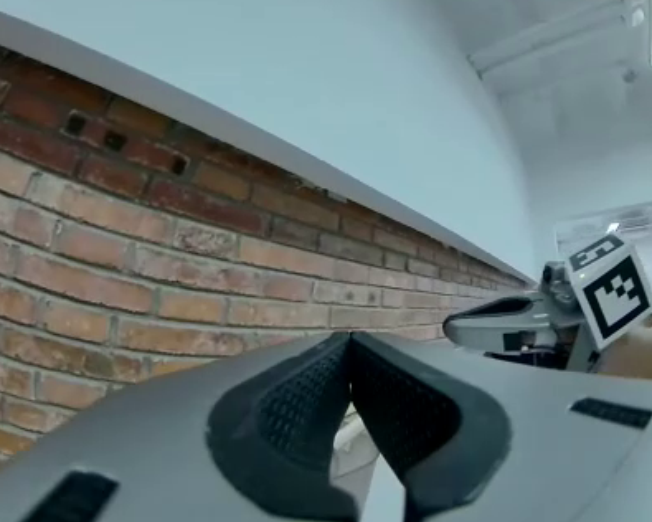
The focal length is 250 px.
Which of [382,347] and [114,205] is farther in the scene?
[114,205]

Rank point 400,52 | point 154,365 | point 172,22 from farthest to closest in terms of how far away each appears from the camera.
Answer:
point 400,52 → point 154,365 → point 172,22

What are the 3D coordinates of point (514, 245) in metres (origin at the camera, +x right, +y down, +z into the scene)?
(1.228, -0.058, 1.386)

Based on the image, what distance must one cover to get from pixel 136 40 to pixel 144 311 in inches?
15.78

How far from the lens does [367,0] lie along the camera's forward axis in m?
0.520

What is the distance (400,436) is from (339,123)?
0.490m

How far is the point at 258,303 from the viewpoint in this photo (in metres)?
0.491

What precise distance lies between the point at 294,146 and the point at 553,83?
2.640 metres

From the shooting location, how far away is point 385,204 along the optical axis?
1.914ft

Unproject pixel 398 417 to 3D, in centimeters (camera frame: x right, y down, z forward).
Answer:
(2.5, 5.8, 8.5)

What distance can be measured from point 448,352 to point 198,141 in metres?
0.498

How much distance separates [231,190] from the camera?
1.490ft

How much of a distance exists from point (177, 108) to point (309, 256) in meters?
0.390

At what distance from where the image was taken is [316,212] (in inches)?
22.78

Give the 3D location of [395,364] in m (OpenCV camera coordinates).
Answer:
(0.024, 0.037, 0.085)

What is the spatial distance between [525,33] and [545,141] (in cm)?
177.3

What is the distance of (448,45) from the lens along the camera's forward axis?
37.88 inches

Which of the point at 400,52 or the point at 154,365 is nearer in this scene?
the point at 154,365

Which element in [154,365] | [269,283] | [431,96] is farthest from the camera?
[431,96]

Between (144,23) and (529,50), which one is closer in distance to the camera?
(144,23)

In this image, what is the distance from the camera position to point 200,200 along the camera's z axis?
0.418 meters

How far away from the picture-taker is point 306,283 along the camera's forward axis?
1.843ft

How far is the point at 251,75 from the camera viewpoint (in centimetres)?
32.2
